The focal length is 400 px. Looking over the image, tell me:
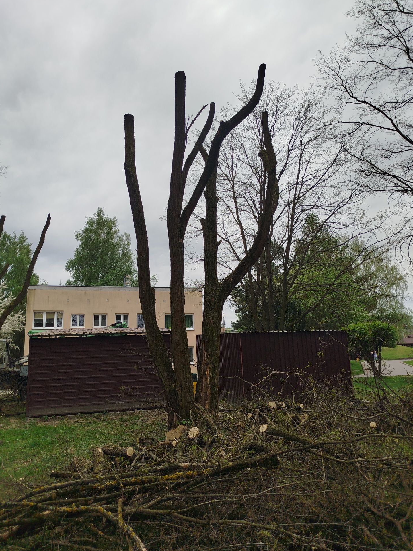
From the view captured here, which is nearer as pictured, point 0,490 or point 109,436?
point 0,490

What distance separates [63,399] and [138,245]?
7.32 metres

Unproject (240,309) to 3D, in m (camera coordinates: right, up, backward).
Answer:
(1.89, -1.91, -22.20)

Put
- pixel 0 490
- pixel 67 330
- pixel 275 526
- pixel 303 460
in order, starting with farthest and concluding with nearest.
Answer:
pixel 67 330 > pixel 0 490 > pixel 303 460 > pixel 275 526

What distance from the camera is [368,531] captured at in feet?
9.49

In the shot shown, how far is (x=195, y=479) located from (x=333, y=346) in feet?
31.7

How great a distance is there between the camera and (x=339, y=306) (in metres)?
19.3

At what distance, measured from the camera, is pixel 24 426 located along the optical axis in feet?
33.8

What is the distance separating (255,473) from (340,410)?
1.91 m

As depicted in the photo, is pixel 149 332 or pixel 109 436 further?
pixel 109 436

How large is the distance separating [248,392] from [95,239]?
96.4 feet

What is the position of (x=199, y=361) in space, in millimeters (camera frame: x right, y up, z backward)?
(-114, -1448, -6731)

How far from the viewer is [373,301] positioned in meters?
28.4

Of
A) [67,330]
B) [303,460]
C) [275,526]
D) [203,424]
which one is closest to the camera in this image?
[275,526]

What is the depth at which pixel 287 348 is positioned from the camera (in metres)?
11.9

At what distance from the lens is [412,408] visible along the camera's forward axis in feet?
18.0

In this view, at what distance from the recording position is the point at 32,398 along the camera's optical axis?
38.7 ft

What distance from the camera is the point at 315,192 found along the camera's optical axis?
1510 centimetres

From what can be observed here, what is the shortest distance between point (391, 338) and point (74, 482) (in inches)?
902

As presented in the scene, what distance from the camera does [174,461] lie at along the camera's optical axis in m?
3.93

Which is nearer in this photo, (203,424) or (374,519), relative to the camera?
(374,519)

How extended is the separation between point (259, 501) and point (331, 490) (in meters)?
0.62

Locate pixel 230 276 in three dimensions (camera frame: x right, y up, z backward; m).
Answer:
(0.40, -0.02, -6.76)
